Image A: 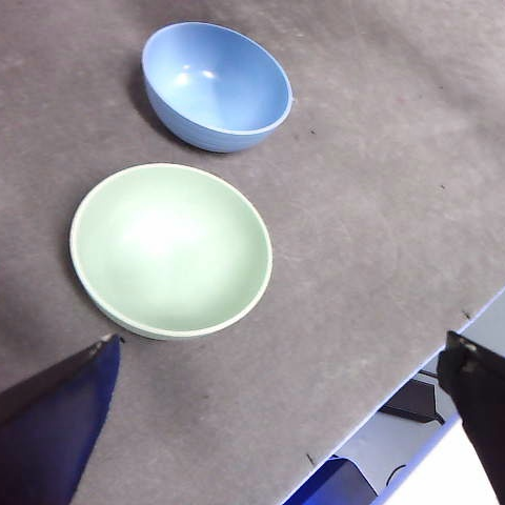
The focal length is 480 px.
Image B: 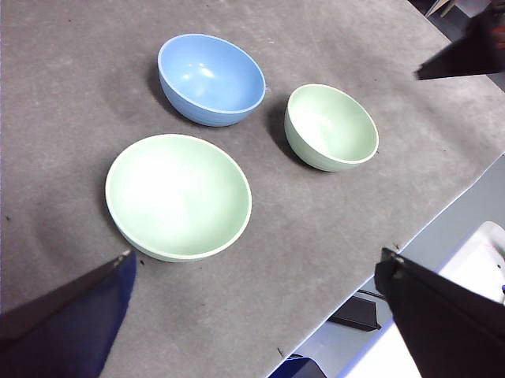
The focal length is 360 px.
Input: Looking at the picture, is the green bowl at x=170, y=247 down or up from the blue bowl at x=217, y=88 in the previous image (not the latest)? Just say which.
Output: down
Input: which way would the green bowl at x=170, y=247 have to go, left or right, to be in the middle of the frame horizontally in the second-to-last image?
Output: right
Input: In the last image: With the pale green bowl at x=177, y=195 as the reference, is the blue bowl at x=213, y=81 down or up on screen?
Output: up
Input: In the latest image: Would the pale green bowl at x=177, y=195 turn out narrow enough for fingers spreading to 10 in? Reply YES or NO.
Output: YES.
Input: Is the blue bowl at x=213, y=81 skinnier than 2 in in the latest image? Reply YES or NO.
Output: NO.
